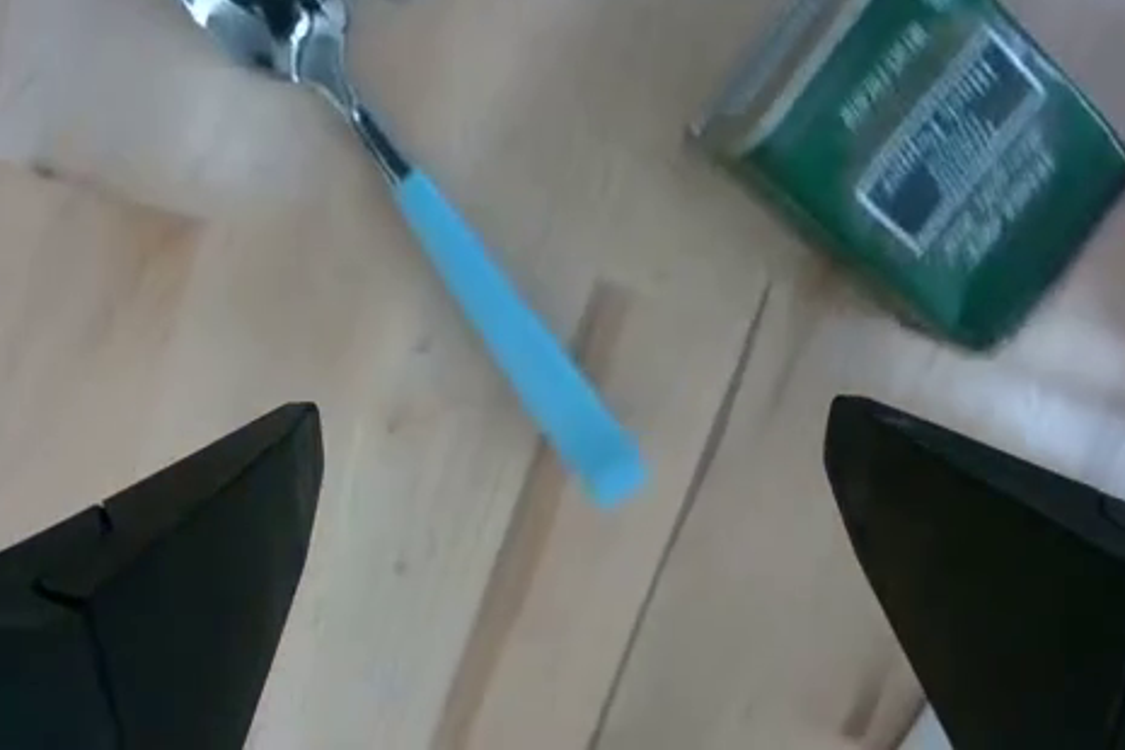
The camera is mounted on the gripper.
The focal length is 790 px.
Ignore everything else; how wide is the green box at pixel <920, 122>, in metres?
About 0.058 m, judging by the image.

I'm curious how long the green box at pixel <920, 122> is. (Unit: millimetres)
Probably 83 mm.

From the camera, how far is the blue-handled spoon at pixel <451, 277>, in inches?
It's 6.8 in away.

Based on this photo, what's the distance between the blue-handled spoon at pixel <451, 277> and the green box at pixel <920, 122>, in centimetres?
Roughly 10.2 cm.

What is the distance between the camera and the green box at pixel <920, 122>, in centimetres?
Maybe 16.0 cm.

